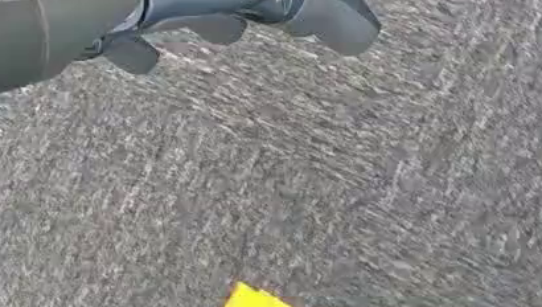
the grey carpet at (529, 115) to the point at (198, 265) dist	0.311 m
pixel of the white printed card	not found
